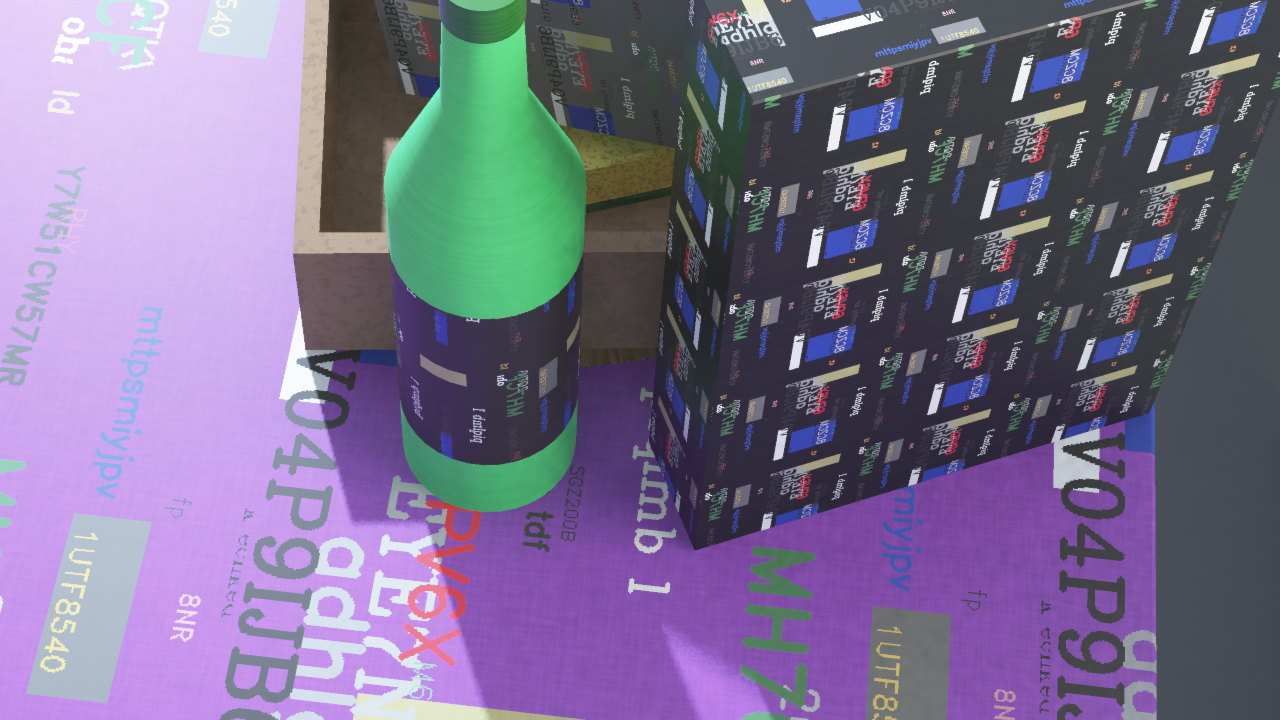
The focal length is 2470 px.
Find which of the bottle seen at x=486, y=271 and the spot at pixel x=257, y=431 lies farther from the camera.
=> The spot at pixel x=257, y=431
Between the spot at pixel x=1275, y=321 and the spot at pixel x=839, y=633, which is nearer the lens?
=> The spot at pixel x=839, y=633
how far the spot at pixel x=257, y=431 from the bottle seen at x=486, y=271
=> 0.213 m
